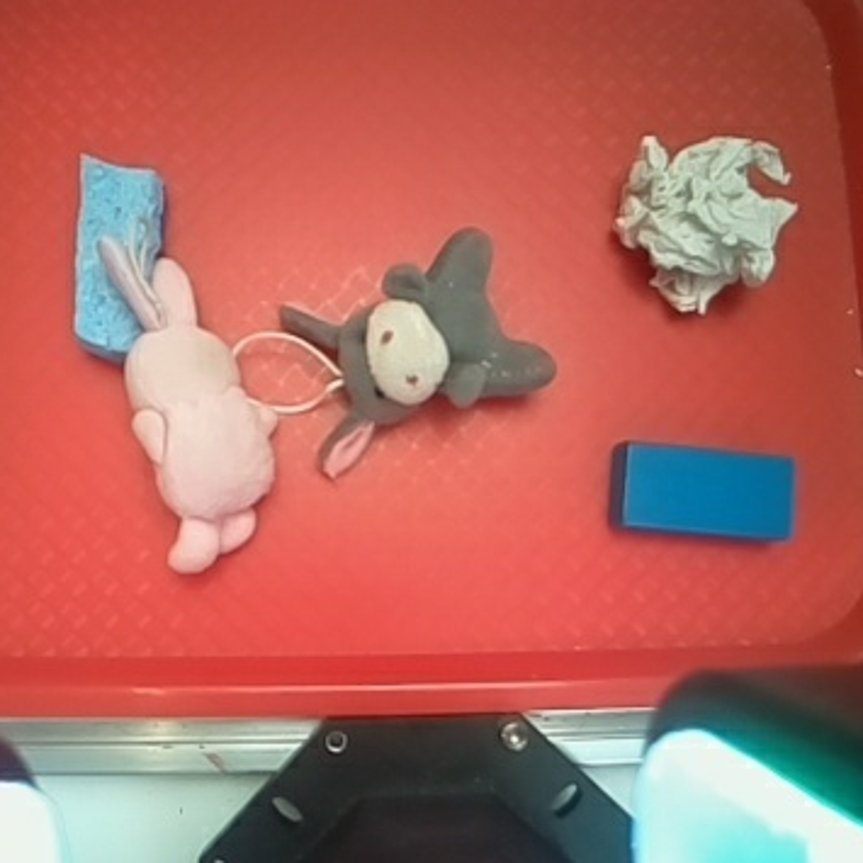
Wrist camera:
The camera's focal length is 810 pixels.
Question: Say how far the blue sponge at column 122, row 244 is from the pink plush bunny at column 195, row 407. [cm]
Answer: 6.5 centimetres or so.

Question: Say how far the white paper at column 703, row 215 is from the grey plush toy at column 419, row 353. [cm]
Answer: 10.6 centimetres or so.

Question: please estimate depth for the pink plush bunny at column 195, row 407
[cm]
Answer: I'd estimate 25.4 centimetres.

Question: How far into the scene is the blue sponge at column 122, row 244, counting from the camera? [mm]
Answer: The depth is 268 millimetres.

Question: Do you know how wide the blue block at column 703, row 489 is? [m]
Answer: It measures about 0.031 metres.

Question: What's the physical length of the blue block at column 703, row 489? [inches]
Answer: Probably 2.6 inches.

